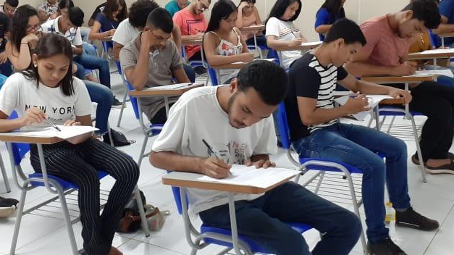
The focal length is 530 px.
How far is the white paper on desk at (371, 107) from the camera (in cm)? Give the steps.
Opposite edges: (338, 97), (390, 98)
Physical span ≈ 26.9 cm
Span in the image = sqrt((390 - 338)^2 + (98 - 97)^2) = 52 px
Distance from the camera = focal length * physical span / span in the image = 530 * 26.9 / 52 = 274.2 cm
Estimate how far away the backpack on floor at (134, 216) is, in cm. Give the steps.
Opposite edges: (144, 196), (117, 232)
Physical span ≈ 25.8 cm
Span in the image = sqrt((144 - 117)^2 + (232 - 196)^2) = 45 px
Distance from the camera = focal length * physical span / span in the image = 530 * 25.8 / 45 = 303.9 cm
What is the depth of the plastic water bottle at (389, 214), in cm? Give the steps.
Opposite edges: (389, 201), (389, 225)
Physical span ≈ 13.4 cm
Span in the image = 225 - 201 = 24 px
Distance from the camera = focal length * physical span / span in the image = 530 * 13.4 / 24 = 295.9 cm
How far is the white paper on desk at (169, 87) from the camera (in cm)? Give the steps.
Opposite edges: (144, 89), (194, 85)
Physical span ≈ 33.1 cm
Span in the image = sqrt((194 - 144)^2 + (89 - 85)^2) = 50 px
Distance from the camera = focal length * physical span / span in the image = 530 * 33.1 / 50 = 350.9 cm
